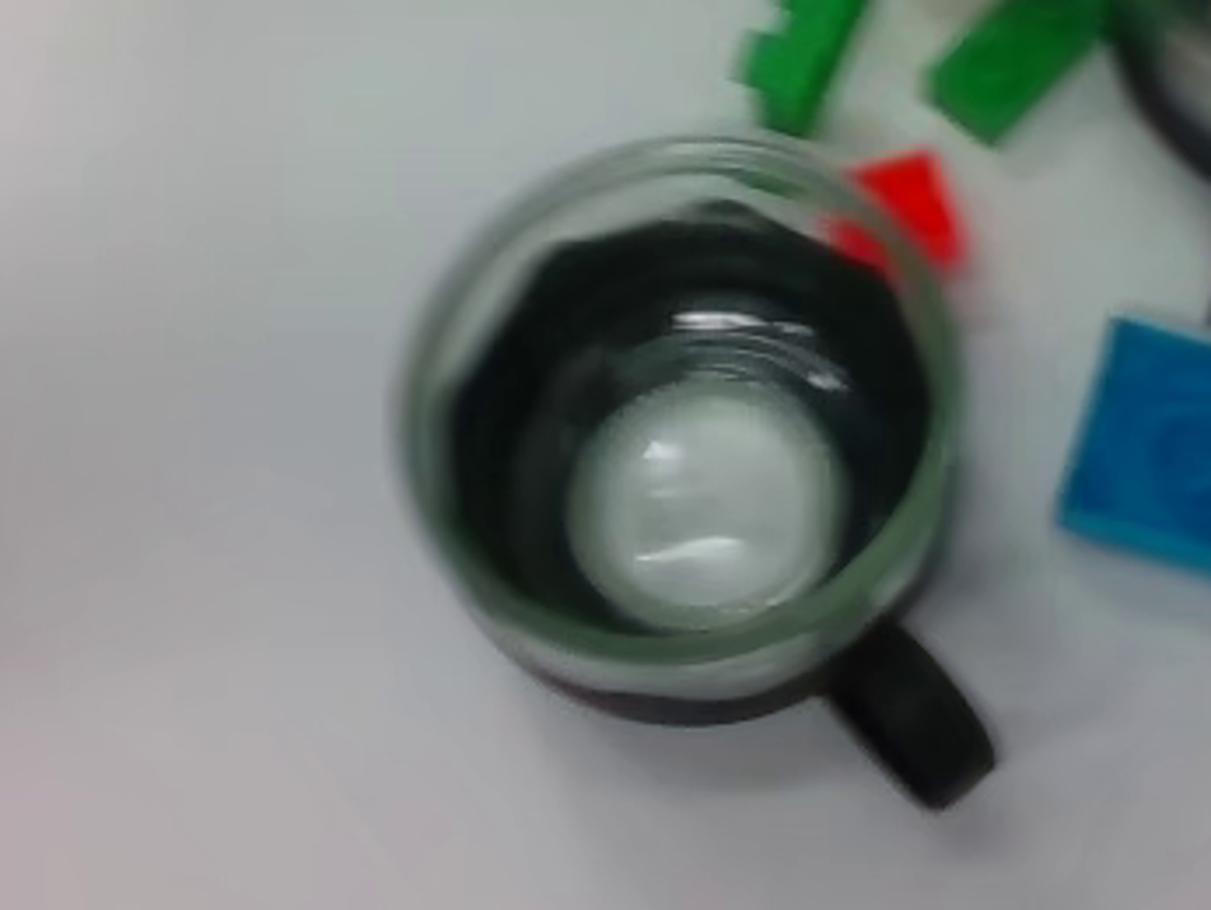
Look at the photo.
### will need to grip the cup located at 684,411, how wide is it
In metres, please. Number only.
0.070

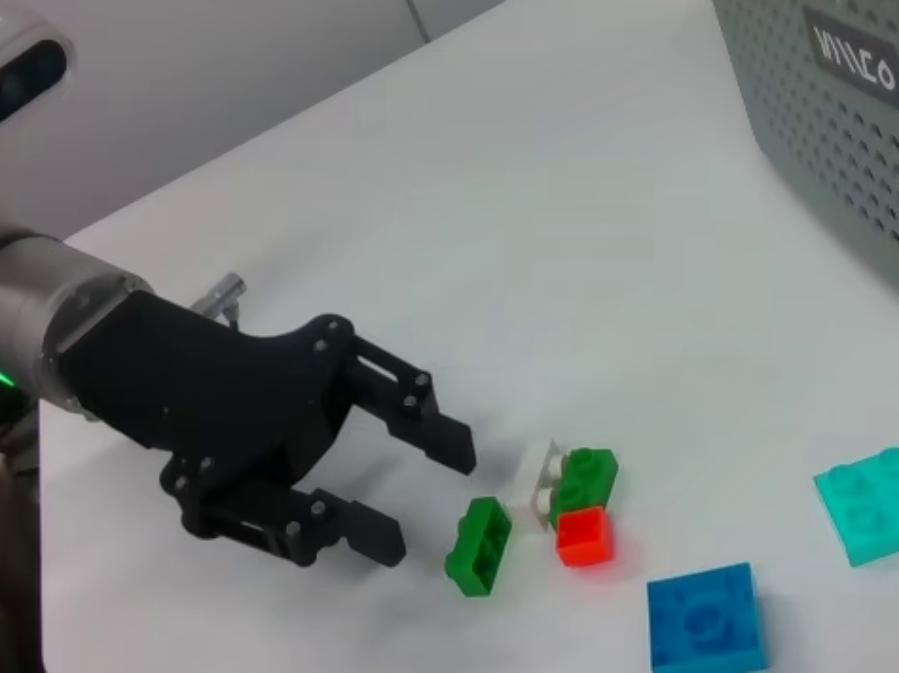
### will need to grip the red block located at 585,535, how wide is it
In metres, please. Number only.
0.018

